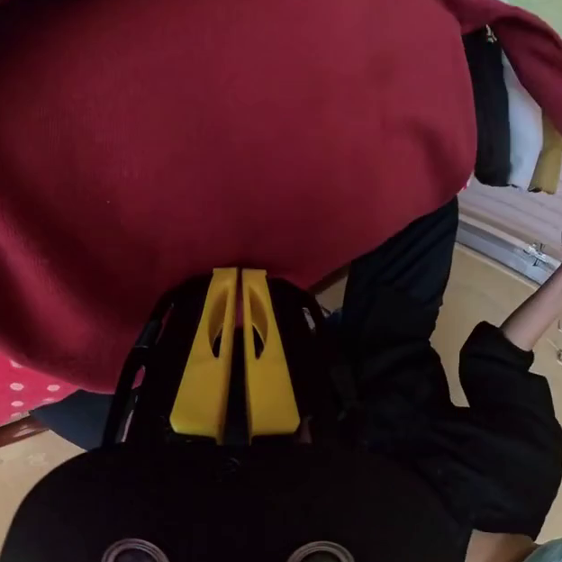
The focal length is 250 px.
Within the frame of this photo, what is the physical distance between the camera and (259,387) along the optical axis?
7.3cm

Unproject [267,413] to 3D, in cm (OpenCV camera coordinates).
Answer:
(-0.3, 3.7, 6.6)

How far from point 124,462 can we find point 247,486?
0.03 meters

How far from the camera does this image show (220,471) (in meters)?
0.05

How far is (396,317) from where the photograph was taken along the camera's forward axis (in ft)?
1.71

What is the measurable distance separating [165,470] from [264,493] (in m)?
0.02

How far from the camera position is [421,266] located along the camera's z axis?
0.51 meters

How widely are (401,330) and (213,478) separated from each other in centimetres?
54.7

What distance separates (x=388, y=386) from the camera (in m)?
0.45

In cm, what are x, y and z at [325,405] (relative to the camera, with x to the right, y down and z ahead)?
(1.4, 3.6, 7.0)

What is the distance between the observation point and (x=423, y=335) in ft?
1.71

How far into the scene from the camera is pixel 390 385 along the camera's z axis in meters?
0.45

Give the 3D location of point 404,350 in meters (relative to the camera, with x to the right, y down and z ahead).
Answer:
(0.261, 0.143, 0.493)

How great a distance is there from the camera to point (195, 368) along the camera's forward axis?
0.242ft

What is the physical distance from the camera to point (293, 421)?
0.07 meters
